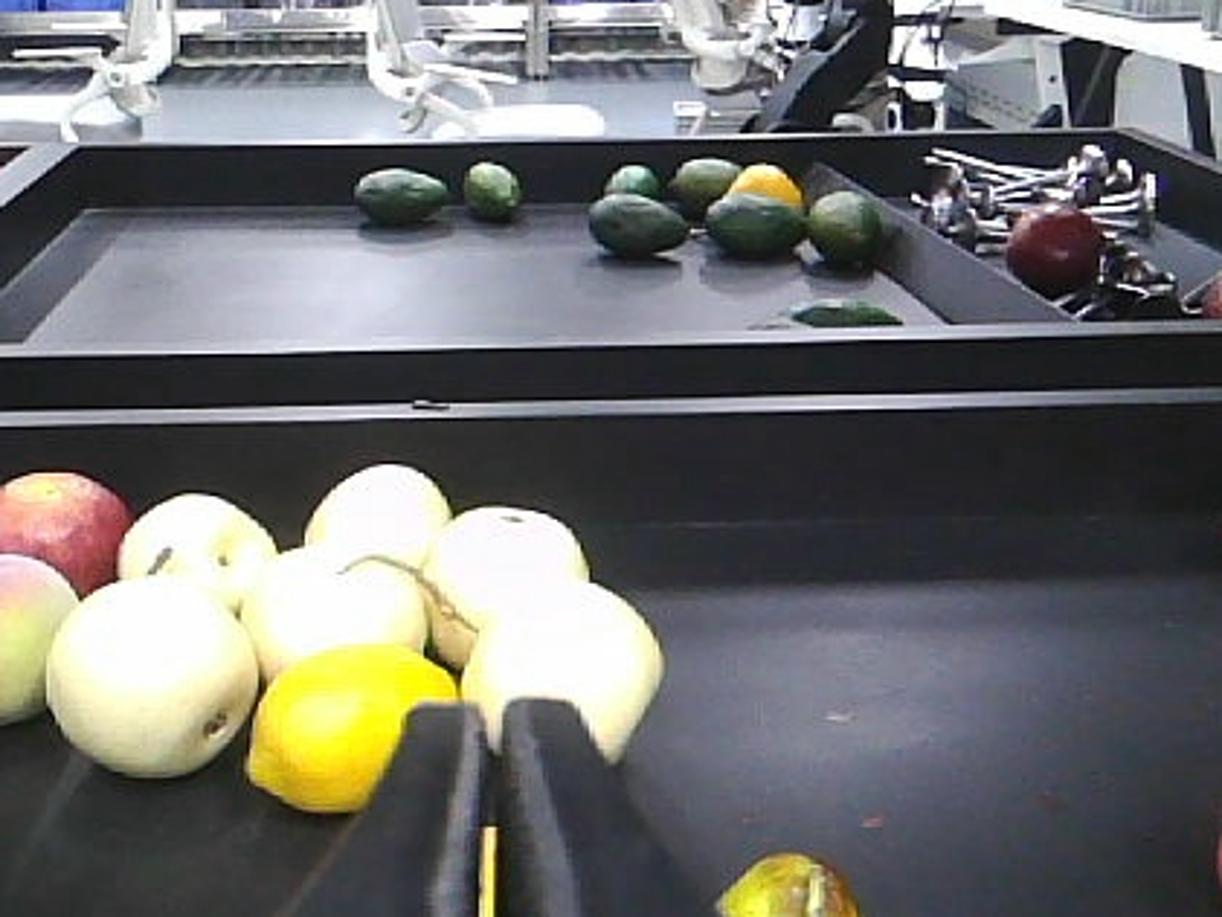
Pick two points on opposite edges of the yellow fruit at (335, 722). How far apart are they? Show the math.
Actual span ≈ 7.6 cm
Endpoints: (276, 793), (399, 646)
Span in the image = sqrt((399 - 276)^2 + (793 - 646)^2) = 192 px
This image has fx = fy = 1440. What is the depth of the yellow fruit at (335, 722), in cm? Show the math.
Depth = focal length * actual span / span in the image = 1440 * 7.6 / 192 = 57.0 cm
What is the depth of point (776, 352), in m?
0.92
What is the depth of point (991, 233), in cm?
137.0
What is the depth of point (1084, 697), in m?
0.67
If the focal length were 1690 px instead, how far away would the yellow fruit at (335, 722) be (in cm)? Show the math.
Depth = focal length * actual span / span in the image = 1690 * 7.6 / 192 = 66.9 cm
